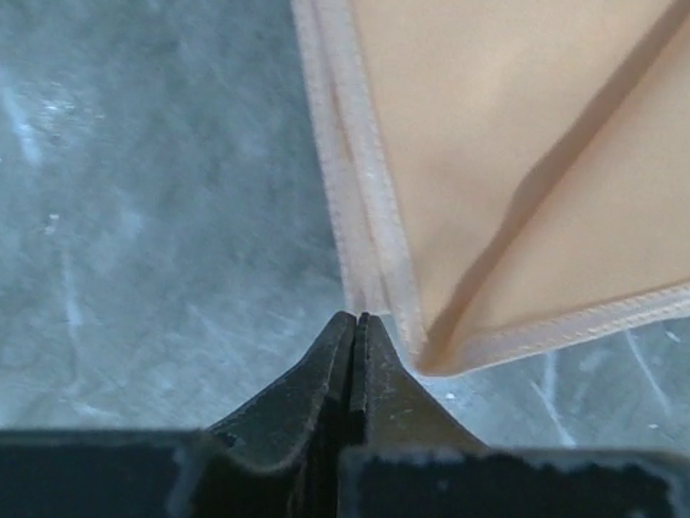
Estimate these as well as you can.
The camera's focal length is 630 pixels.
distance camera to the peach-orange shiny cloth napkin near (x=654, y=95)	6.0 inches
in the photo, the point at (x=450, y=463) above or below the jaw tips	below
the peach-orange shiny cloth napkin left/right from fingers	2.8 inches right
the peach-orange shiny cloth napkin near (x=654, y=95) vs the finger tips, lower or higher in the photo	higher
